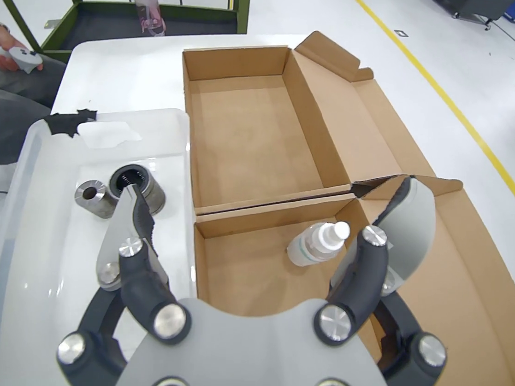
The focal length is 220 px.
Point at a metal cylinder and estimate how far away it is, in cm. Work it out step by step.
Pixel: (92, 195)
Endpoints: (89, 211), (104, 184)
Apparent size = sqrt((104 - 89)^2 + (211 - 184)^2) = 31 px
True size: about 3.8 cm
Depth = focal length * true size / apparent size = 220 * 3.8 / 31 = 27.0 cm
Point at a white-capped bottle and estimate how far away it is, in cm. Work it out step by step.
Pixel: (318, 242)
Endpoints: (311, 225), (327, 260)
Apparent size = sqrt((327 - 311)^2 + (260 - 225)^2) = 38 px
True size: about 3.9 cm
Depth = focal length * true size / apparent size = 220 * 3.9 / 38 = 22.6 cm
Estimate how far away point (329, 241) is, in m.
0.21
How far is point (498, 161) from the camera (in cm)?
135.0
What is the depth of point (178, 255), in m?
0.30
